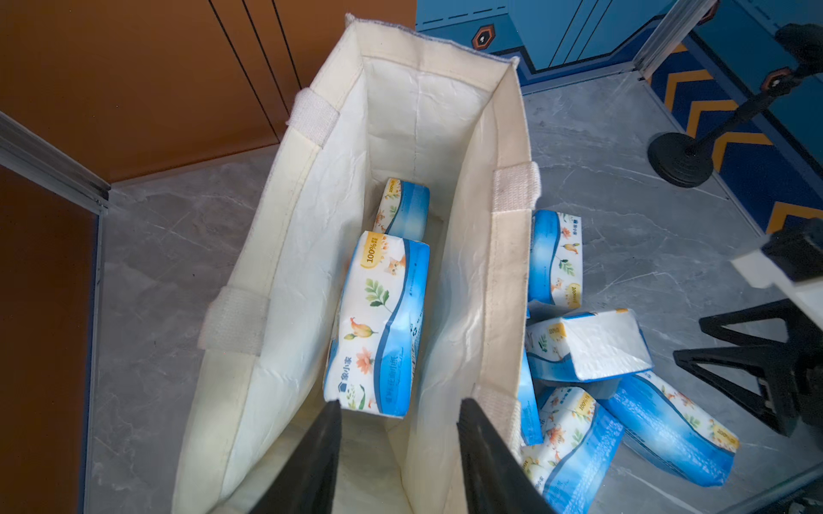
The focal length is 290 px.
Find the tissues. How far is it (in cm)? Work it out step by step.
Pixel: (378, 321)
Edge pixels: (338, 317), (420, 331)
Size in the image = sqrt((420 - 338)**2 + (331 - 317)**2) = 83 px
Physical size ~ 6.8 cm
Distance = focal length * physical size / size in the image = 290 * 6.8 / 83 = 23.8 cm
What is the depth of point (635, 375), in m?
0.35
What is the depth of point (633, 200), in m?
0.55
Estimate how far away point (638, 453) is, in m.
0.38
